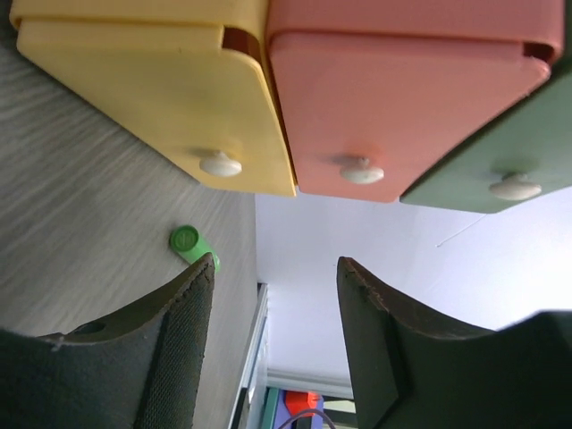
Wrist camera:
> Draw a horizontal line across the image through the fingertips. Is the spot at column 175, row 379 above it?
no
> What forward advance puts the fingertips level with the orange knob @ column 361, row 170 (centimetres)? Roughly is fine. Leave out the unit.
4
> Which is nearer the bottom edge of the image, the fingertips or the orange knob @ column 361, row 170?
the fingertips
